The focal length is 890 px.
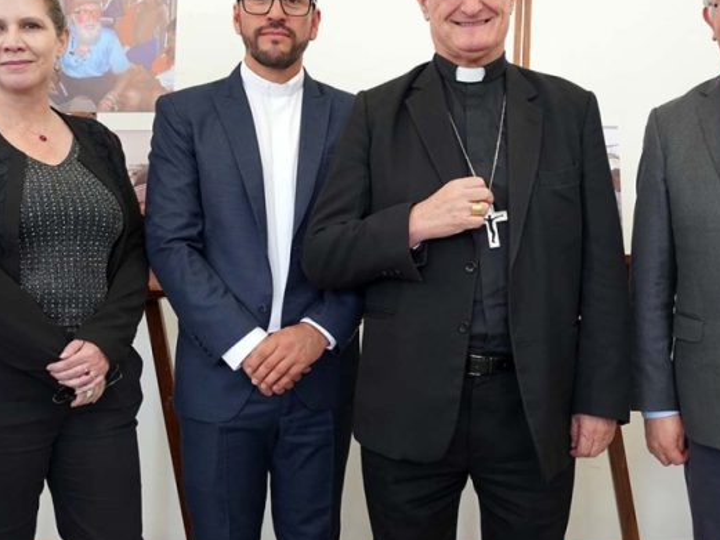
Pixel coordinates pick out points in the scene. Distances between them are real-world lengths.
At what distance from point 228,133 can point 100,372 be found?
2.16 feet

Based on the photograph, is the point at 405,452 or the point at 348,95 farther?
the point at 348,95

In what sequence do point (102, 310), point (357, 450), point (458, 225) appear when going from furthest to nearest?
point (357, 450), point (102, 310), point (458, 225)

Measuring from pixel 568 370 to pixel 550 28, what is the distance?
1.80m

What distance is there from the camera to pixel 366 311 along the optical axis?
6.27ft

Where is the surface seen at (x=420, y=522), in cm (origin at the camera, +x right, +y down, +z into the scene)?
(13, 52, 184)

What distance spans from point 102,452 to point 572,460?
3.51ft

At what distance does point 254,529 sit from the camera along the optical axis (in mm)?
2284

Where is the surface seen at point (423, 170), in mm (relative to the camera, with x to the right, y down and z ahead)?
(133, -208, 1842)

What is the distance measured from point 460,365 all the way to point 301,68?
1.06 meters

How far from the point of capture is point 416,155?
6.11 ft

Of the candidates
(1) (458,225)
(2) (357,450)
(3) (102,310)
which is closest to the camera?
(1) (458,225)

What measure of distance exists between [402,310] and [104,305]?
2.38 ft

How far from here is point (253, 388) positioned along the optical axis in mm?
2186

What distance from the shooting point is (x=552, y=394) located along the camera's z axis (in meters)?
1.76

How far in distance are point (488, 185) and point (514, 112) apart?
17cm

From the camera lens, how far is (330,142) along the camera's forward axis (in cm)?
228

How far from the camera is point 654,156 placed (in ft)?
6.21

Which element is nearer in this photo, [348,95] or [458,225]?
[458,225]

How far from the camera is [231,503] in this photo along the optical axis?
2.22 meters

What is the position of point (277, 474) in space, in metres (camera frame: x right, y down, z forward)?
(-0.21, 0.52, 2.28)

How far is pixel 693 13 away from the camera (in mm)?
3156

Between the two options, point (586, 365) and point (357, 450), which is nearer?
point (586, 365)
